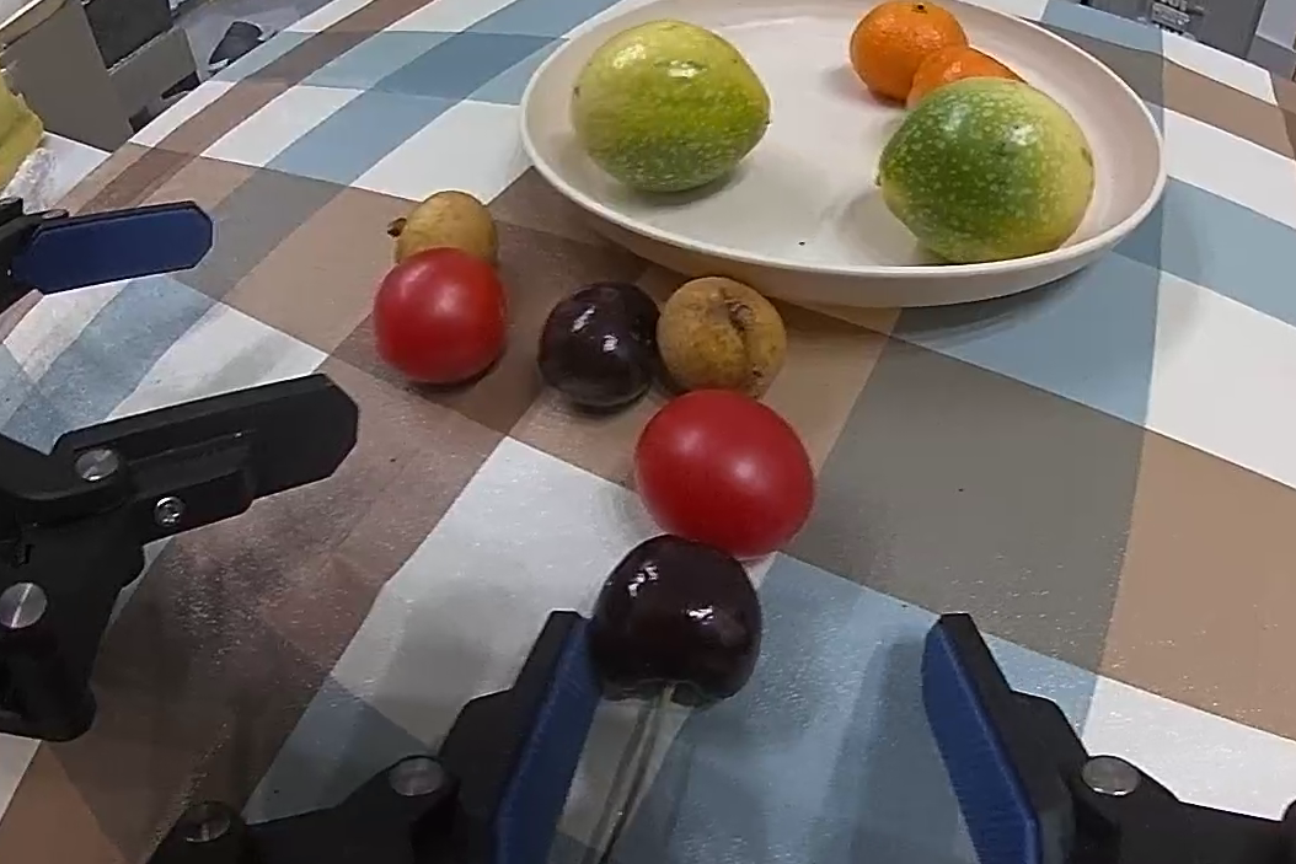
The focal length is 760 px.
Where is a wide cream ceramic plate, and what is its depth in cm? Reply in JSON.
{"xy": [799, 226], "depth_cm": 19.8}
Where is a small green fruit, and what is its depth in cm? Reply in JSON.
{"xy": [670, 105], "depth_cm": 17.1}
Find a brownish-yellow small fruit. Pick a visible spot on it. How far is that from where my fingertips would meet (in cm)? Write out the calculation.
Where the fingertips would meet: pixel (764, 656), depth ≈ 12.9 cm
Brownish-yellow small fruit: pixel (724, 337), depth ≈ 14.6 cm
Ahead = object depth − fingertip depth = 14.6 − 12.9 = 1.7 cm
Right of the fingertips ≈ -0.8 cm
Down from the fingertips ≈ -5.8 cm
Straight-line distance = √(ahead² + right² + down²) = √(1.7² + (-0.8)² + (-5.8)²) = 6.1 cm
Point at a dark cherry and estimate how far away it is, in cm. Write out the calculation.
Position in the image: (676, 615)
Edges: (593, 612), (761, 628)
Apparent size = √((761 − 593)² + (628 − 612)²) = 169 px
Real size ≈ 2.6 cm
Depth = focal length × real size / apparent size = 760 × 2.6 / 169 = 11.7 cm
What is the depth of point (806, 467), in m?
0.13
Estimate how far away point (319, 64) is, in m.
0.31
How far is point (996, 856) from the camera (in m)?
0.08
